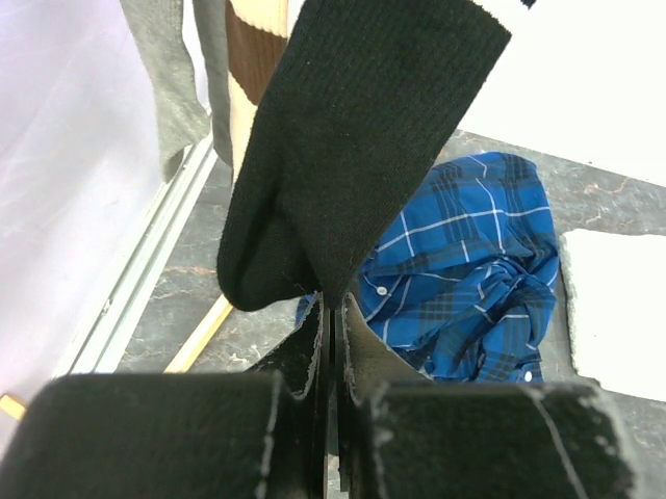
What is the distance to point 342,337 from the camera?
100 mm

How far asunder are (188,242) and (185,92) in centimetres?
29.3

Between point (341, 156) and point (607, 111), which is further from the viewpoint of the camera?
point (607, 111)

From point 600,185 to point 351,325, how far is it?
29.85 inches

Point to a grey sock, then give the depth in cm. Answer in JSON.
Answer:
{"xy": [172, 73], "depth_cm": 28.3}

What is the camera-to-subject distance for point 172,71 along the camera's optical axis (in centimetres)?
28.2

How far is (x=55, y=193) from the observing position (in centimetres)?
41.4

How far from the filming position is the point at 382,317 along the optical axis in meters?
0.478

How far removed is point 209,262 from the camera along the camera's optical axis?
1.780 ft

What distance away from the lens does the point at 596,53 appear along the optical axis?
57.9 cm

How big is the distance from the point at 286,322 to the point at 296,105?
1.397 feet

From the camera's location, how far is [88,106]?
0.427 meters

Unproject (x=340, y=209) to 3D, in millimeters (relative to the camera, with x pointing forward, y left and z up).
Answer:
(129, -1, 13)

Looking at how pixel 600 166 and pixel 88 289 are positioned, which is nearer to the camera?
pixel 88 289

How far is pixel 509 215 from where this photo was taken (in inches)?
20.86

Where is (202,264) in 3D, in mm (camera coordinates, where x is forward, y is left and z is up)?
(540, 181, -18)

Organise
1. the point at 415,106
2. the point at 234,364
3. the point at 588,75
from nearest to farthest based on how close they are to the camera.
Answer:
the point at 415,106 → the point at 234,364 → the point at 588,75

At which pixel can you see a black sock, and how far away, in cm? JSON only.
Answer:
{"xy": [354, 135], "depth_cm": 11.9}

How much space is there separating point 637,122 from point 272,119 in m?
0.753
